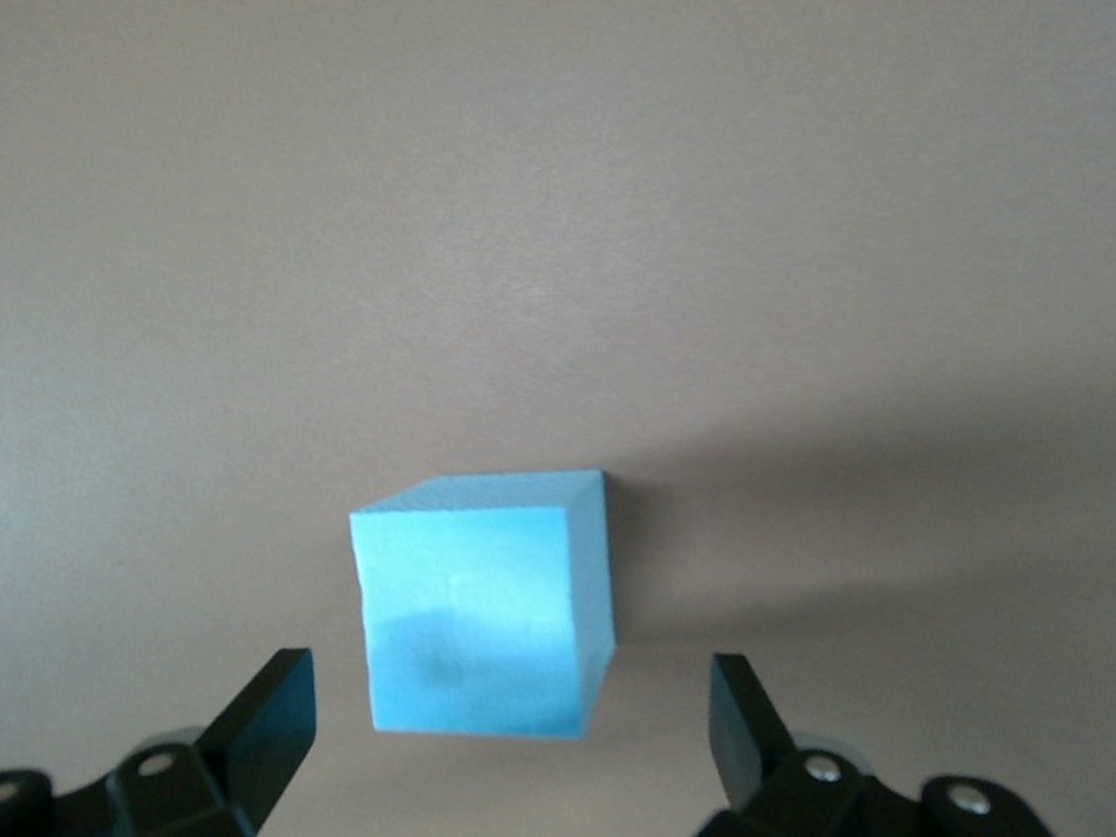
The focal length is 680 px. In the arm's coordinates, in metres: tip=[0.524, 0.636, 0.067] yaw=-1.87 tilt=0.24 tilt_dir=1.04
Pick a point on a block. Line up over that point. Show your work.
Block: pixel (485, 604)
Spot straight below the gripper: (520, 662)
Error right in the image ≈ -0.009 m
Error up in the image ≈ 0.014 m
Image right, in the arm's axes = (cos(yaw), sin(yaw)) = (cos(-1.87), sin(-1.87)) = (-0.295, -0.956)
Image up, in the arm's axes = (-sin(yaw), cos(yaw)) = (0.956, -0.295)
Move = error right × image right + error up × image up = -0.009 × (-0.295, -0.956) + 0.014 × (0.956, -0.295) = (0.016, 0.004) m
Goal = tip + move = (0.524, 0.636) + (0.016, 0.004) = (0.540, 0.640) m
Distance to move = √(0.016² + 0.004²) = 0.016 m
Lined up before the move (within 0.02 m)? 0.016 < 0.02, so yes
